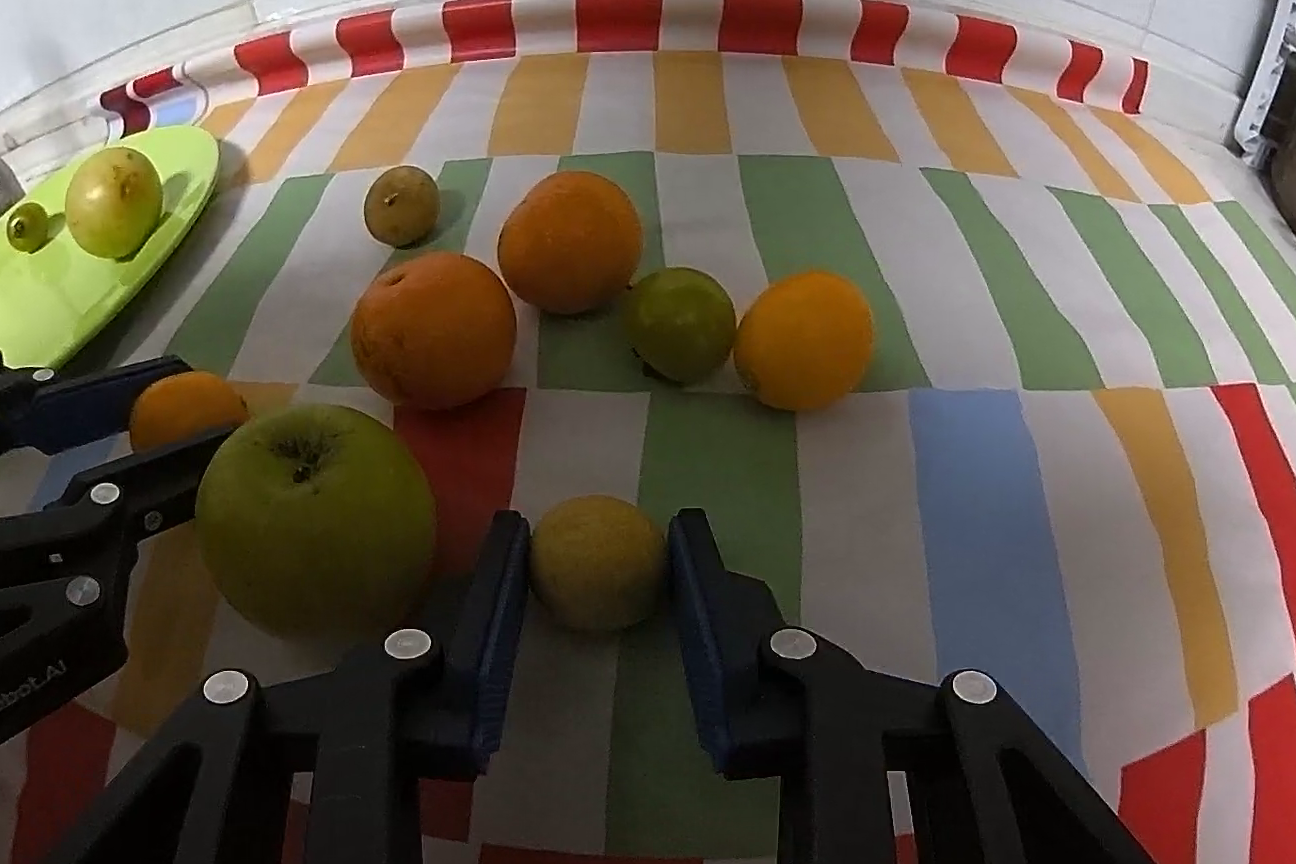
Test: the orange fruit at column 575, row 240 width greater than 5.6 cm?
No.
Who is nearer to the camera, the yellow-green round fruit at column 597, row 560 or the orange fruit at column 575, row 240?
The yellow-green round fruit.
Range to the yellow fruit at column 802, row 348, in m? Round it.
Approx. 0.14 m.
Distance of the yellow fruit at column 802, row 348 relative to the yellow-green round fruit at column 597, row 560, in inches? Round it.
Approx. 3 in.
